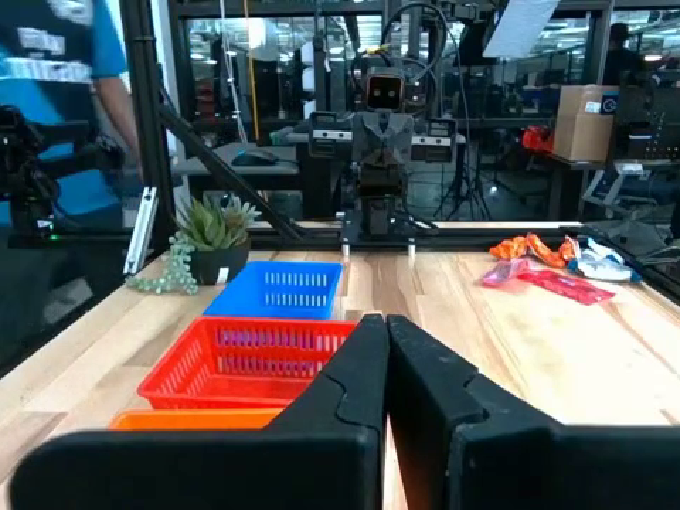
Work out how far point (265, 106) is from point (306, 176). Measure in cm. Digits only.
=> 253.9
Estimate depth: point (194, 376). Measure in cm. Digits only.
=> 39.5
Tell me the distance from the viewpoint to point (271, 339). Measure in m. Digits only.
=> 0.412
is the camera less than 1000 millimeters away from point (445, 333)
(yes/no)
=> yes
